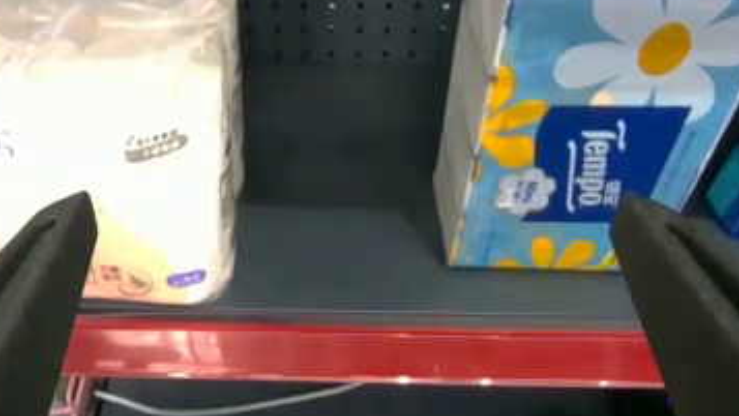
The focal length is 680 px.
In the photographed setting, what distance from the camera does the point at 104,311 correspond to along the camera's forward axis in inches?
16.60

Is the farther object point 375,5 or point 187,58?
point 375,5

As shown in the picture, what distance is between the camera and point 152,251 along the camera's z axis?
0.398m

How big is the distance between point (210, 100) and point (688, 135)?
10.46 inches

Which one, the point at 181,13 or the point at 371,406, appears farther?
the point at 371,406

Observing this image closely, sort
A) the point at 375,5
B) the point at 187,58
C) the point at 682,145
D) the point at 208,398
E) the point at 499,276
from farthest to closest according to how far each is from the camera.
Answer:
the point at 208,398 > the point at 375,5 > the point at 499,276 > the point at 682,145 > the point at 187,58

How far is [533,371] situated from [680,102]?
0.616ft

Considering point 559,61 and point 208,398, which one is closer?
point 559,61

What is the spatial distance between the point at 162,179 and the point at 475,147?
17.7cm

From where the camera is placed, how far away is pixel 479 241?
0.452 meters

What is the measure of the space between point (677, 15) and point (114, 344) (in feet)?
1.218

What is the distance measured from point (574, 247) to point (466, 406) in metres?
0.465

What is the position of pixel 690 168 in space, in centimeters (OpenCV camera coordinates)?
(18.6, -2.2, 41.9)

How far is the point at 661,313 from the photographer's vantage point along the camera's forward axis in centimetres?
11.6

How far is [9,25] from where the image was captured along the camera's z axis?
367 millimetres

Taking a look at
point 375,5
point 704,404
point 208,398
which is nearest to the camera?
point 704,404

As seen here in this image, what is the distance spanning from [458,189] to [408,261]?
0.068 m

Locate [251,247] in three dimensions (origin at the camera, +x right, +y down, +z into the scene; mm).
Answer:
(-84, 28, 476)

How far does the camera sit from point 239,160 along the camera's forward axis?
473mm

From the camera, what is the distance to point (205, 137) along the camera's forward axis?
0.362 meters

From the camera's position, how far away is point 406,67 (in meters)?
0.649

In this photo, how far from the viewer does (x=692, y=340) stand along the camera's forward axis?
0.106 m

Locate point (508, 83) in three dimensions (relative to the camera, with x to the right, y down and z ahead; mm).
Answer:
(71, -64, 368)
